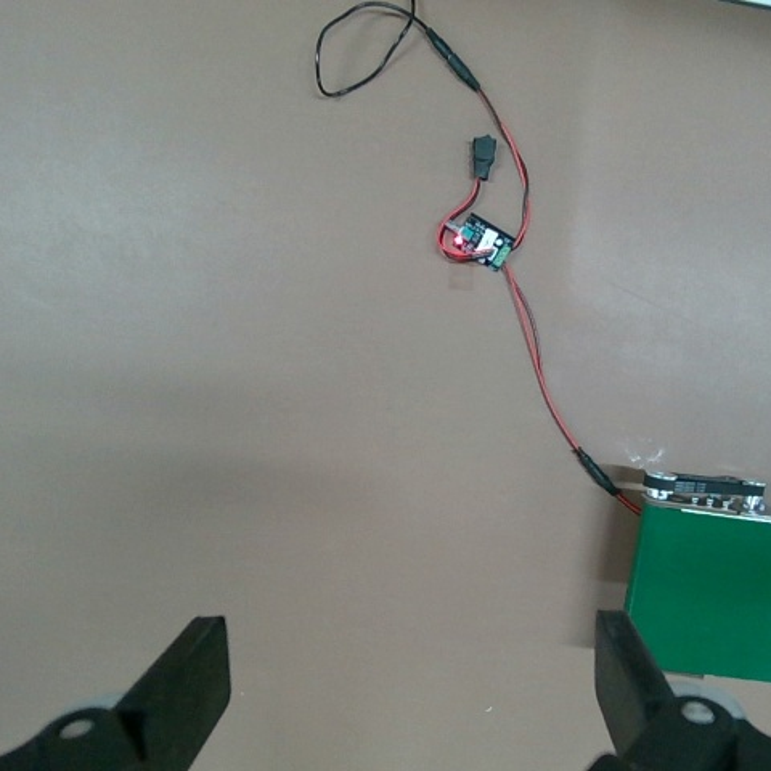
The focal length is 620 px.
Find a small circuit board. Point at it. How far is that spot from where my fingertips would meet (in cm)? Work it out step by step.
Where the fingertips would meet: pixel (415, 627), depth ≈ 16.4 cm
Small circuit board: pixel (479, 236), depth ≈ 57.3 cm
Ahead = object depth − fingertip depth = 57.3 − 16.4 = 40.9 cm
Right of the fingertips ≈ 3.3 cm
Down from the fingertips ≈ -20.5 cm
Total distance = √(ahead² + right² + down²) = √(40.9² + 3.3² + (-20.5)²) = 45.9 cm
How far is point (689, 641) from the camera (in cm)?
55.6
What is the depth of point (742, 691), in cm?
63.7
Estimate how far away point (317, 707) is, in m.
0.627
